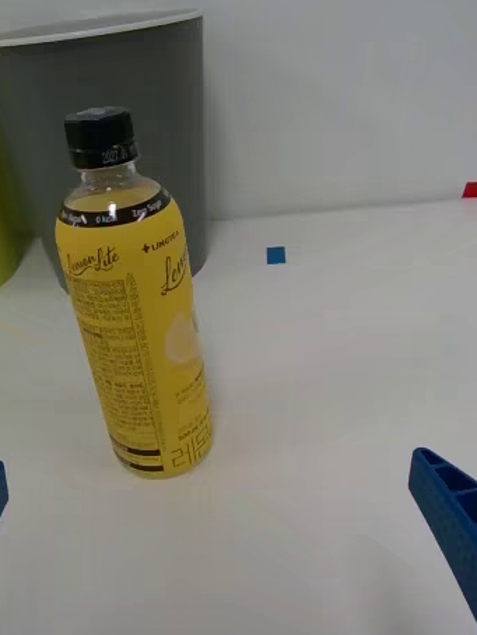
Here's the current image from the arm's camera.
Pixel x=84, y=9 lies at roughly 53.0 cm from the camera.
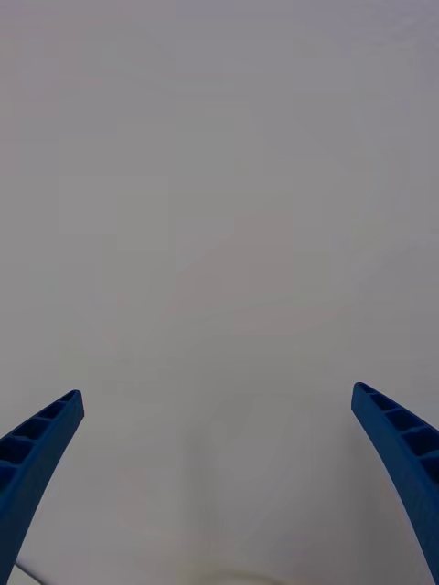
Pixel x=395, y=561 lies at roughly 21.3 cm from the camera.
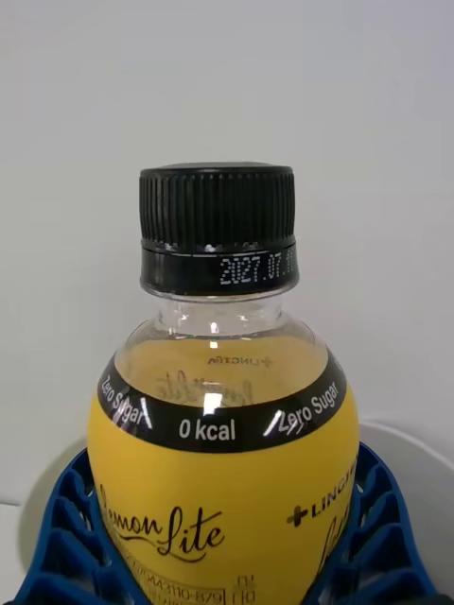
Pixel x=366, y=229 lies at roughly 28.6 cm from the camera.
